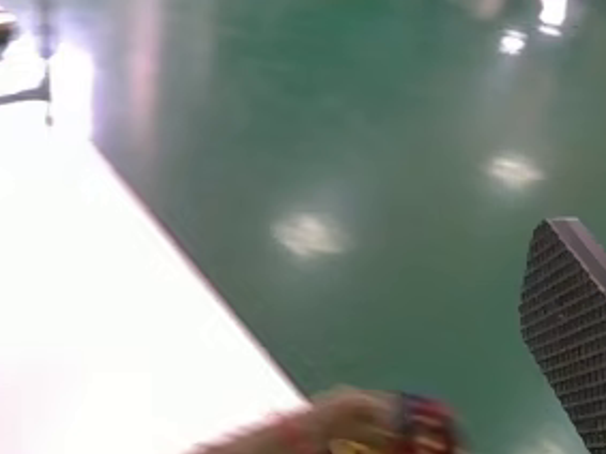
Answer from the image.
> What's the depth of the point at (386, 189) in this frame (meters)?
2.31
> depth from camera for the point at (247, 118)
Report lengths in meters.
2.50
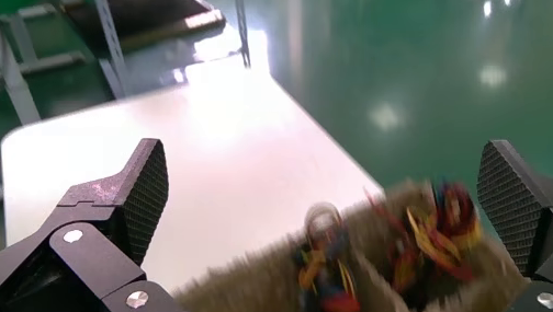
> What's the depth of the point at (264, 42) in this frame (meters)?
2.58
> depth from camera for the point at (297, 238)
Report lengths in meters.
0.39
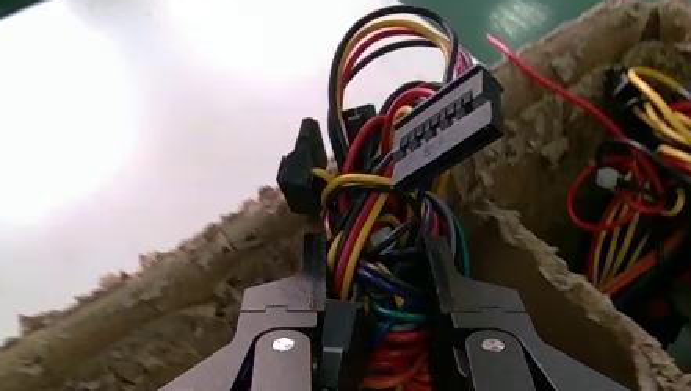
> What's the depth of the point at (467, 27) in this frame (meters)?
1.70
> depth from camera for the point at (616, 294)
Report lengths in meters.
0.21
